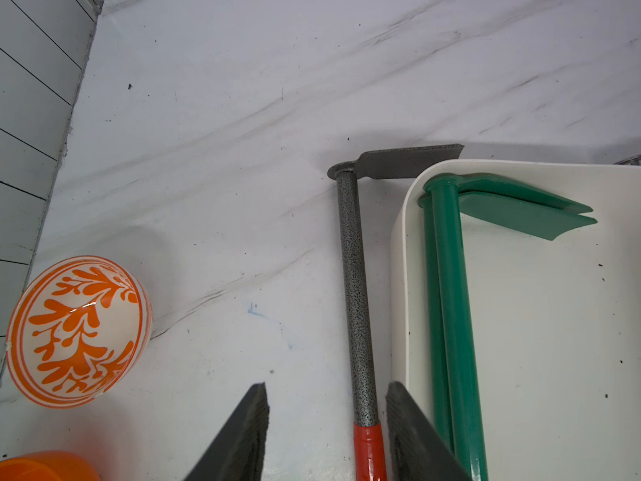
how far is it the speckled grey red-gripped hoe seen at column 354, row 291 to point column 327, row 60
Answer:
10.7 inches.
In this image, which is closer: point column 327, row 60 or the speckled grey red-gripped hoe seen at column 354, row 291?
Answer:
The speckled grey red-gripped hoe seen at column 354, row 291.
Of point column 419, row 446 and point column 255, row 332, is the latter farther from the camera? Write 1 for yes and 0 for no.
Answer:
1
Give me the range from the camera to point column 395, row 187.
Answer:
12.1 inches.
distance from camera to point column 362, row 127?
Answer:
12.7 inches.
Which is the more distant of point column 71, row 376 and point column 240, row 19?
Answer:
Point column 240, row 19.
how far between point column 395, row 187 and point column 255, row 332
Answer:
8.3 inches.
